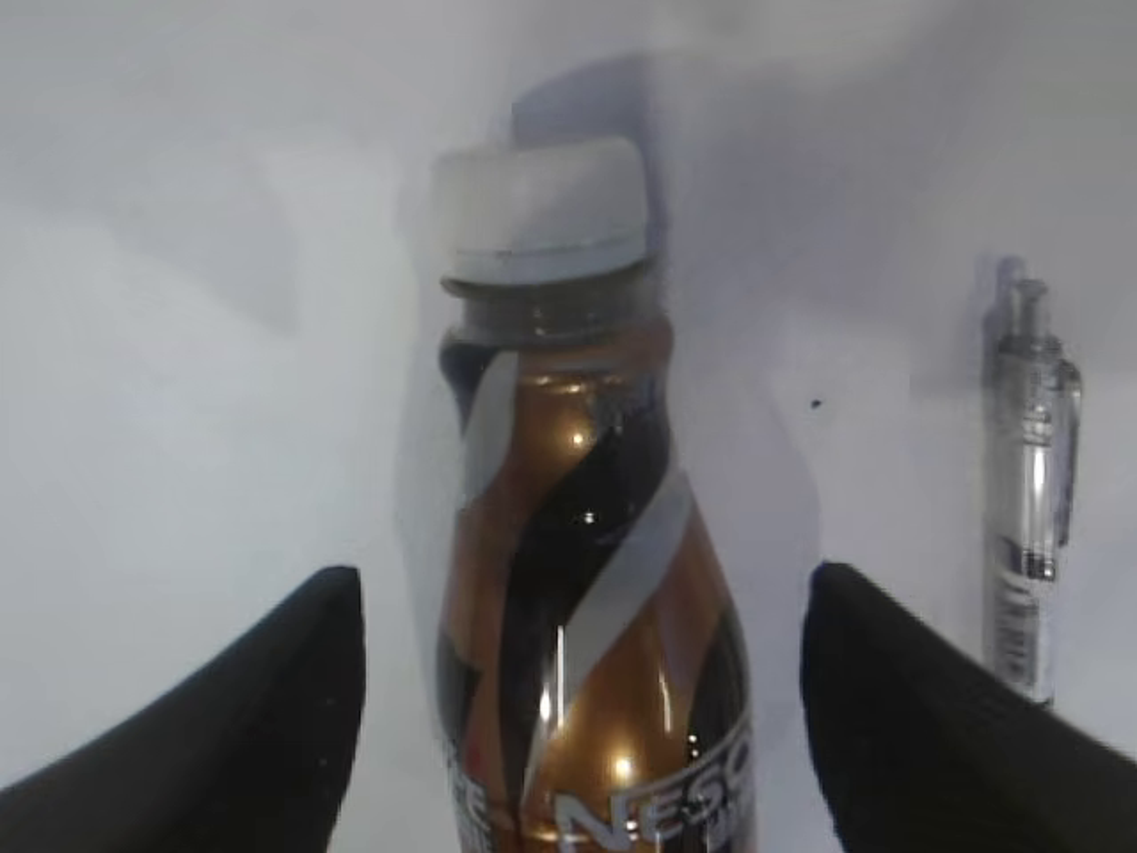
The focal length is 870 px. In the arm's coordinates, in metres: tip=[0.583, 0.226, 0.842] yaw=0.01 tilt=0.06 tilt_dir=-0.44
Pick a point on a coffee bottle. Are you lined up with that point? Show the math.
Coffee bottle: pixel (576, 587)
Where the gripper would land: (581, 585)
Gap right in the picture ≈ -0.001 m
Gap up in the picture ≈ 0.000 m
Picture right, in the arm's axes = (cos(yaw), sin(yaw)) = (cos(0.01), sin(0.01)) = (1.000, 0.010)
Picture up, in the arm's axes = (-sin(yaw), cos(yaw)) = (-0.010, 1.000)
Move = gap right × picture right + gap up × picture up = -0.001 × (1.000, 0.010) + 0.000 × (-0.010, 1.000) = (-0.001, 0.000) m
Goal = tip + move = (0.583, 0.226) + (-0.001, 0.000) = (0.582, 0.226) m
Distance to move = √((-0.001)² + 0.000²) = 0.001 m
Lined up (within 0.02 m)? 0.001 < 0.02, so yes
